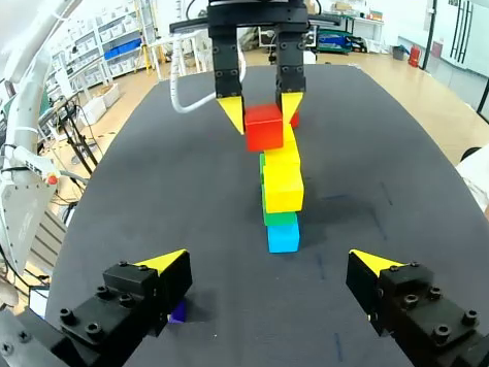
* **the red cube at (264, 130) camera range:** 18.0 cm
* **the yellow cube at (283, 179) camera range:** 17.5 cm
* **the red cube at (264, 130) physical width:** 3.0 cm
